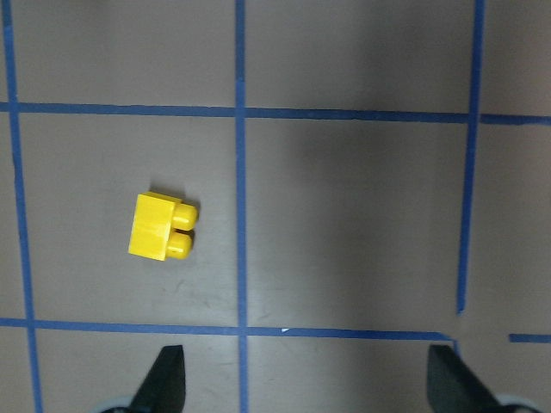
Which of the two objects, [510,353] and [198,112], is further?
[510,353]

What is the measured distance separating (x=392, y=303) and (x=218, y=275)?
0.637 feet

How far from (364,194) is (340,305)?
4.91 inches

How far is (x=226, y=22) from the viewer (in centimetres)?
40.4

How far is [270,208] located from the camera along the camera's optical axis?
1.405ft

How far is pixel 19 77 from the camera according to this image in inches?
16.30

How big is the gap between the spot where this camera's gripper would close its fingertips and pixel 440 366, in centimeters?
5.0

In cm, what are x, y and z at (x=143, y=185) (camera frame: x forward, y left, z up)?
(42.7, 14.4, 2.4)

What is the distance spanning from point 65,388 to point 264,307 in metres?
0.252

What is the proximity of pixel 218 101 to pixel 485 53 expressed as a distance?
27.6cm

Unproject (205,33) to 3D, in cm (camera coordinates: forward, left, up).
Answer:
(40.5, 7.3, 17.8)

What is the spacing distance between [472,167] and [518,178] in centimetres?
5.1

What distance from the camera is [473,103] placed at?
1.345ft

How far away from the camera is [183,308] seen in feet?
1.460

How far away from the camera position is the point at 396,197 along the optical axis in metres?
0.425

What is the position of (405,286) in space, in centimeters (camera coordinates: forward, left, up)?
(43.8, -14.0, -8.6)

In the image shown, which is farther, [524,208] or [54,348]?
[54,348]

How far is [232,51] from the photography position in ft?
1.336

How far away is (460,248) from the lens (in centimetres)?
43.1

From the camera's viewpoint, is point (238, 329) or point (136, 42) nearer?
point (136, 42)

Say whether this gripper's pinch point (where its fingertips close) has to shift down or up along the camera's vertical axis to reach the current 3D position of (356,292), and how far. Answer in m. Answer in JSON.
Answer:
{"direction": "down", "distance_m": 0.036}

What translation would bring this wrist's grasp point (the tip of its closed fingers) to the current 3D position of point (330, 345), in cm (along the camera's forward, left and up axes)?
(28.8, -4.6, -9.7)

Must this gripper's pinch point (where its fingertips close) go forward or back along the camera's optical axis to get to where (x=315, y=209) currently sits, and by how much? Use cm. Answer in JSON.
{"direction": "forward", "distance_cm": 26.7}

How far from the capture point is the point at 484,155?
41.7 cm

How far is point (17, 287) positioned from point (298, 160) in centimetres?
34.3
